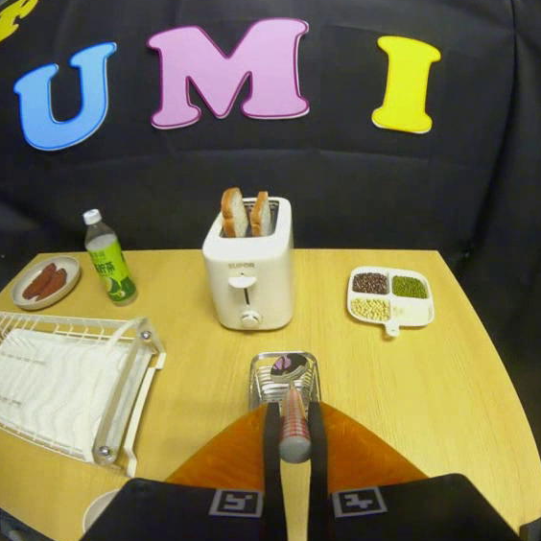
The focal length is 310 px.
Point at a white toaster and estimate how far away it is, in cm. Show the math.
Position in the image: (248, 263)
Edges: (206, 265), (293, 262)
Span in the image = √((293 − 206)² + (265 − 262)²) = 87 px
Physical span ≈ 12.2 cm
Distance from the camera = focal length × physical span ÷ span in the image = 310 × 12.2 ÷ 87 = 43.5 cm
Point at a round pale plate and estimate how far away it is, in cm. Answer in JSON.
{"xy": [65, 261], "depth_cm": 64.6}
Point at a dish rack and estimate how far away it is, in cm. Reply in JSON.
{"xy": [48, 376], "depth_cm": 38.1}
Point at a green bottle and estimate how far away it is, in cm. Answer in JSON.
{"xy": [100, 234], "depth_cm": 46.2}
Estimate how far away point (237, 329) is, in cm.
50.0
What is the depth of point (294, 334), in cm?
49.0
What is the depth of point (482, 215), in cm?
81.5
